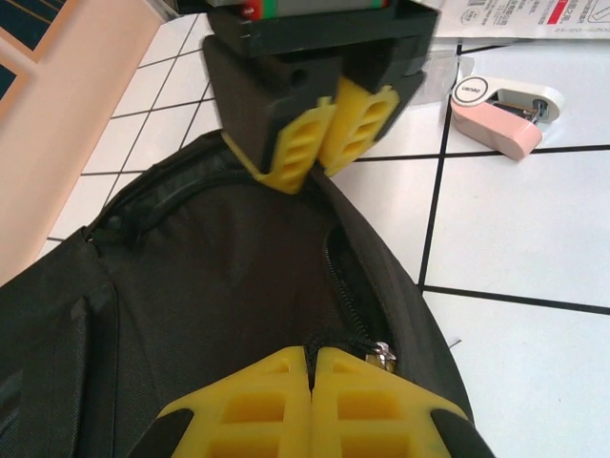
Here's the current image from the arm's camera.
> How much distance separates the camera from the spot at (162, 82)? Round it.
About 54 centimetres
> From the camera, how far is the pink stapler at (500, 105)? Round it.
About 25 centimetres
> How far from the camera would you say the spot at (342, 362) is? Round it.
About 8 centimetres
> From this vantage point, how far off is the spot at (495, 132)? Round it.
About 24 centimetres
